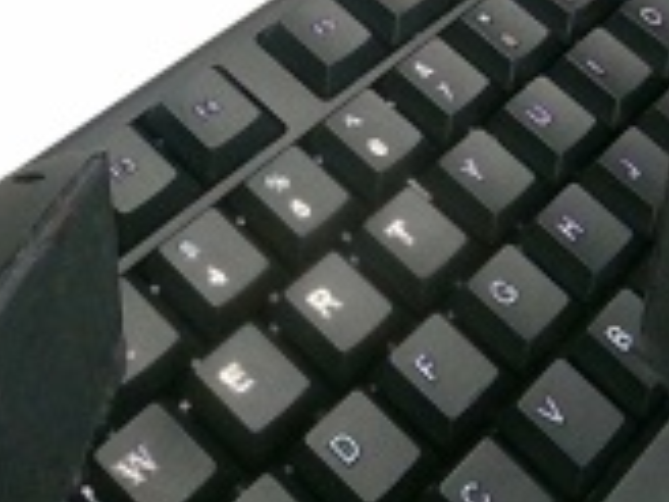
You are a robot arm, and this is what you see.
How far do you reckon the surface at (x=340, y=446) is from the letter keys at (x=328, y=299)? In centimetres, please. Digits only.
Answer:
2.4
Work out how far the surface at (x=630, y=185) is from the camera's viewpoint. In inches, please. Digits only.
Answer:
6.3
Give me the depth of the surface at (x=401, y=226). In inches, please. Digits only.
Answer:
5.9
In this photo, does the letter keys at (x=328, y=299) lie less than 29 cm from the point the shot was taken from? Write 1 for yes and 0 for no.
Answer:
1
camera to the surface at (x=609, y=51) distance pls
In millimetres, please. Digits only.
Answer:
174
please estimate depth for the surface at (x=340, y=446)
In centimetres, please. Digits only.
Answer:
13.0
